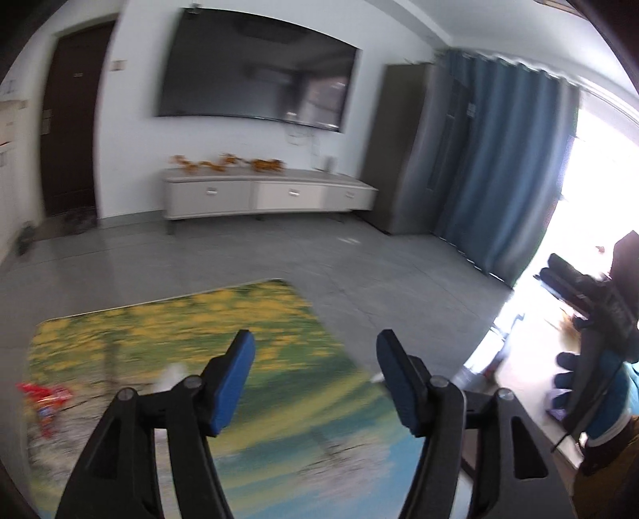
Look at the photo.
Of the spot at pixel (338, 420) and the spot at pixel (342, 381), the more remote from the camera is the spot at pixel (342, 381).
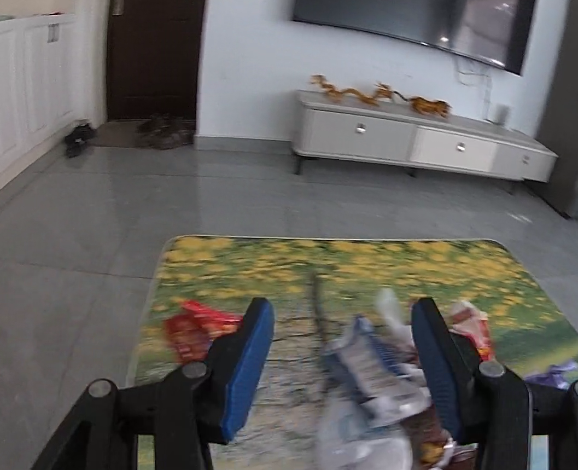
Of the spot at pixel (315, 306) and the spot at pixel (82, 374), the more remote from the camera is the spot at pixel (82, 374).
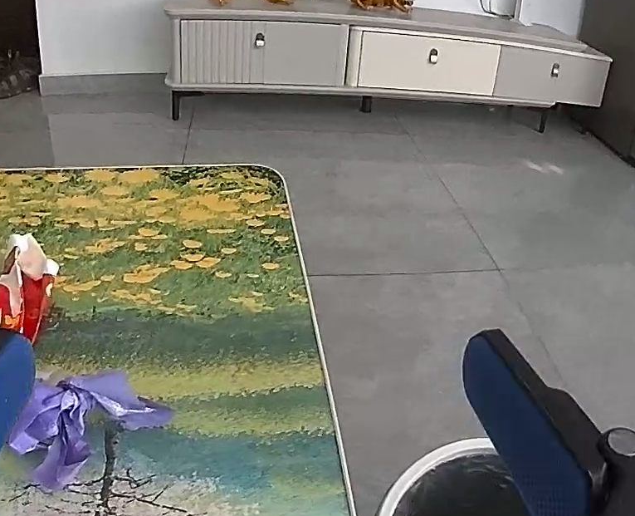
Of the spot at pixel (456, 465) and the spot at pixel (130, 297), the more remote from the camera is the spot at pixel (456, 465).
